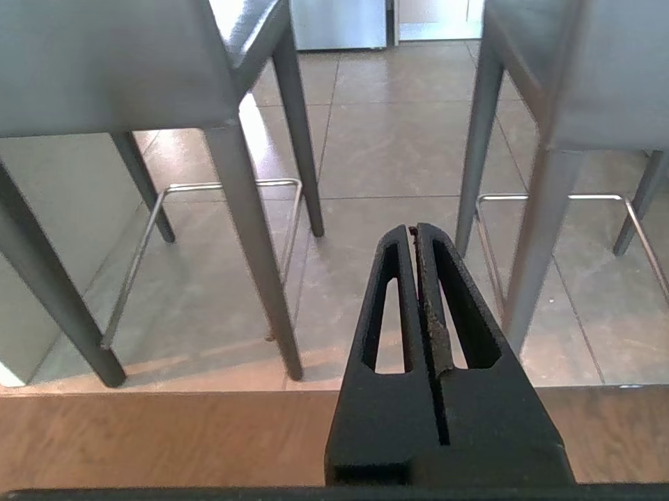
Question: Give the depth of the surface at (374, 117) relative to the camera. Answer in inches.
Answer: 66

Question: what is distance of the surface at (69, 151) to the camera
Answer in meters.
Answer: 1.09

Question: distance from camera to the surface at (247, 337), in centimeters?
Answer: 99

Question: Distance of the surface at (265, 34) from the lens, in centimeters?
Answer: 67

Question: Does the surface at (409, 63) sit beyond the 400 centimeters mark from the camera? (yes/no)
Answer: no

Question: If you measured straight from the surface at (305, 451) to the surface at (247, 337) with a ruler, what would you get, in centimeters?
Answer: 29

